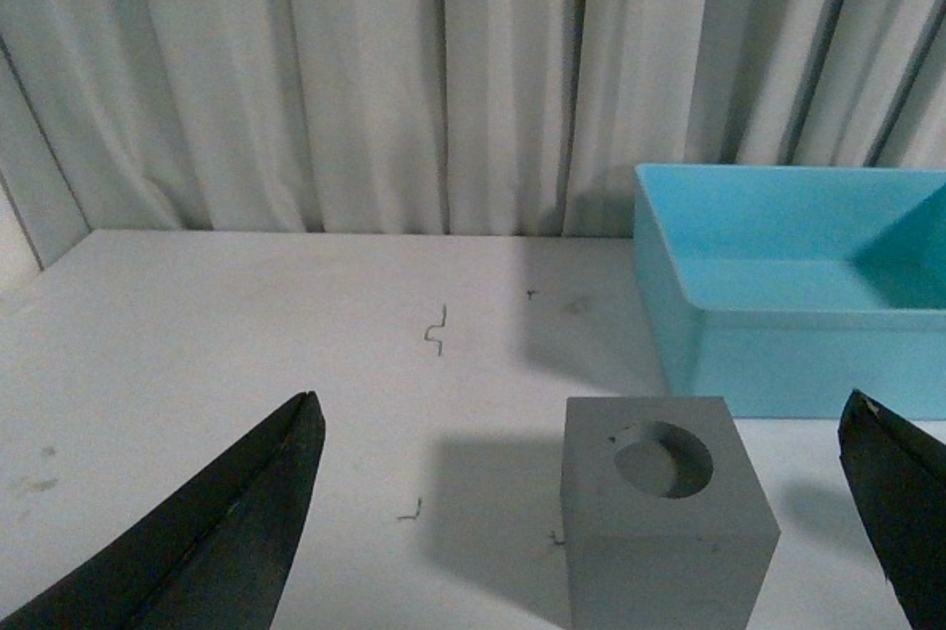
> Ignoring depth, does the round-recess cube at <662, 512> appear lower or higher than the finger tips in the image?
lower
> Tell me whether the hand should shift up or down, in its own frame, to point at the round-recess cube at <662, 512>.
down
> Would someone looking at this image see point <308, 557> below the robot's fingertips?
yes
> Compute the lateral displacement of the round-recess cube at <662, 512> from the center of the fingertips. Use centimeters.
6.2 cm right
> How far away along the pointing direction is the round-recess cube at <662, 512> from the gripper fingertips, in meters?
0.118 m
